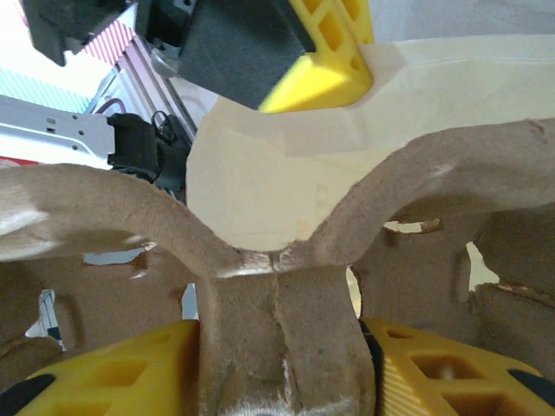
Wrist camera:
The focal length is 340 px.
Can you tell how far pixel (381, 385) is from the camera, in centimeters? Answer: roughly 7.1 cm
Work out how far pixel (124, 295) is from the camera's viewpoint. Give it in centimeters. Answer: roughly 9.7 cm
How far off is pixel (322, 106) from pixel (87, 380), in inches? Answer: roughly 4.4 in
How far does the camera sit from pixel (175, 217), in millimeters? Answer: roughly 62 mm
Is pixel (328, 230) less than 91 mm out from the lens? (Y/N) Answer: Y
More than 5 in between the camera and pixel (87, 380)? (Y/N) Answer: N
